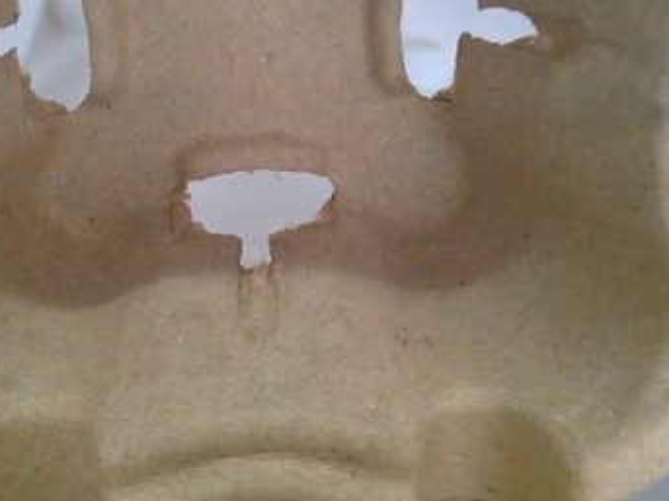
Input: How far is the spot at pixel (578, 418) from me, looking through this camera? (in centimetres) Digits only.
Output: 8.3
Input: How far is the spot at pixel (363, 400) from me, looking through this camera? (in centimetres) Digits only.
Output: 8.2
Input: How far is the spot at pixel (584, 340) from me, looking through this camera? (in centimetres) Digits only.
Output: 8.5
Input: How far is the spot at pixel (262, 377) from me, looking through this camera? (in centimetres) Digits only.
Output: 8.2
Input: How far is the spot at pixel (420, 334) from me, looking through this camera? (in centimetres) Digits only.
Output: 9.2
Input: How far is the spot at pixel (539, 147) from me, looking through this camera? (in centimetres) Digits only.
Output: 8.8
